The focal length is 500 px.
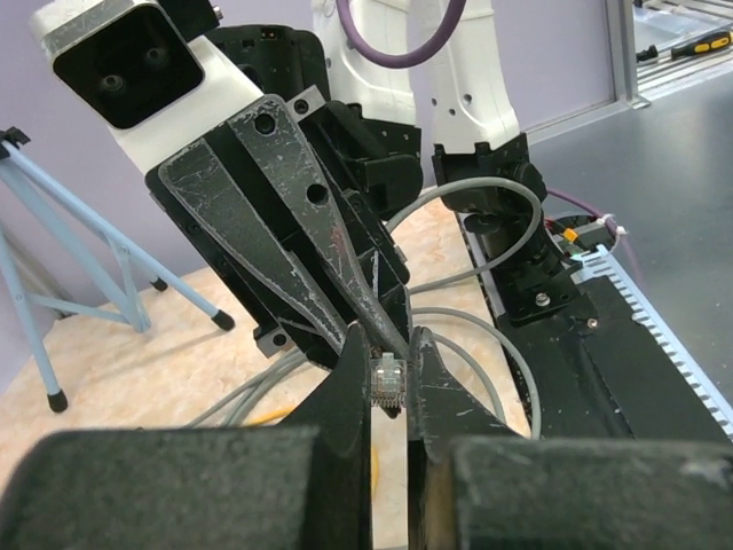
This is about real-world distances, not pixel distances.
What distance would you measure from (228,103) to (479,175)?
0.27m

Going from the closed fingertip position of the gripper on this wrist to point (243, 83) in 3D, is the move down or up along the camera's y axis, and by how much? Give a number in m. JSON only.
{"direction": "up", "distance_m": 0.096}

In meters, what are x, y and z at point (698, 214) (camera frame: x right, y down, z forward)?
(0.335, -0.061, 0.476)

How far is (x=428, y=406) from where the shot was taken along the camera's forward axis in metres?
0.09

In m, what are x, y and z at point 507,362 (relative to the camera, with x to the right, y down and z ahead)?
(0.126, 0.078, 0.434)

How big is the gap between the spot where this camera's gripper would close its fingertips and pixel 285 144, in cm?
8.4

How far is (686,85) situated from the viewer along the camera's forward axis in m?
0.69

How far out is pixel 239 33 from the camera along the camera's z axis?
248mm

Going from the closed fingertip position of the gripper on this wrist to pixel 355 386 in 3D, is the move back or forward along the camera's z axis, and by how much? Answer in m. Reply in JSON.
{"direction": "back", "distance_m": 0.052}

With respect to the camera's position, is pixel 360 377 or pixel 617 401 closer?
pixel 360 377

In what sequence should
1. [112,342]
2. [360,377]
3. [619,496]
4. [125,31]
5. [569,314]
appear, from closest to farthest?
[619,496], [360,377], [125,31], [569,314], [112,342]

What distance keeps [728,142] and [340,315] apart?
23.50 inches

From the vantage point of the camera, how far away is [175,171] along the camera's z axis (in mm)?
181

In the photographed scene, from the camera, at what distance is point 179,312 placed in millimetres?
739

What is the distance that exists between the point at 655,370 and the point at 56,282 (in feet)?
3.10

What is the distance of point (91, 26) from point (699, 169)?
1.945 ft

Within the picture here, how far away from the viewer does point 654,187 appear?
1.759ft

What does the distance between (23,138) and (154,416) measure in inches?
13.17

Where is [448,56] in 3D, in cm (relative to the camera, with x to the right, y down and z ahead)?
(6.6, -17.4, 38.9)

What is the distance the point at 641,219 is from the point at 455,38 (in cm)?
28.3

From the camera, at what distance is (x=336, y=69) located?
12.35 inches

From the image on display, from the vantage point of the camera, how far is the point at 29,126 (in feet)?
2.47

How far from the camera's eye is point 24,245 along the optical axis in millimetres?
864

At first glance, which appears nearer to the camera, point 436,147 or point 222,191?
point 222,191

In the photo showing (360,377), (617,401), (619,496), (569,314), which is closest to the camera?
(619,496)

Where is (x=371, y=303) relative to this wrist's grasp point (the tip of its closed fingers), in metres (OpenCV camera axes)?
(-0.007, -0.010, 0.015)
